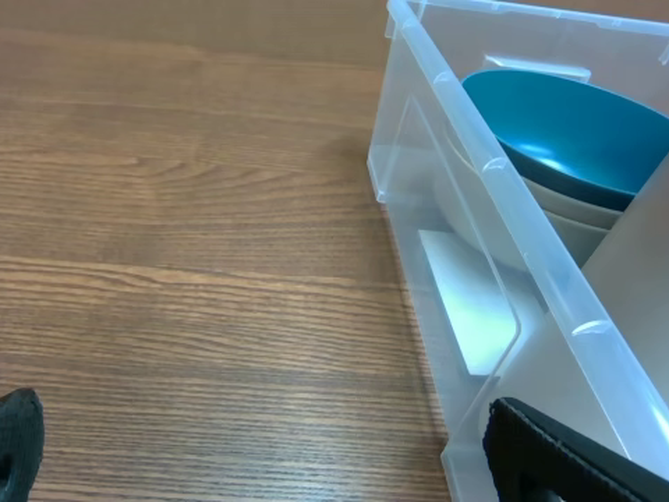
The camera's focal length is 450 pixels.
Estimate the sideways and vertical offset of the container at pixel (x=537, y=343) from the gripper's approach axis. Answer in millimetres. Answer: Right: 91 mm; down: 22 mm.
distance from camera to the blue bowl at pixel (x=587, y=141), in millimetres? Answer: 360 mm.
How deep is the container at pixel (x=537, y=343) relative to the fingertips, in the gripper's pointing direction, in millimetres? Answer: 52 mm.
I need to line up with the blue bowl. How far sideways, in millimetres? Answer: Right: 256 mm.
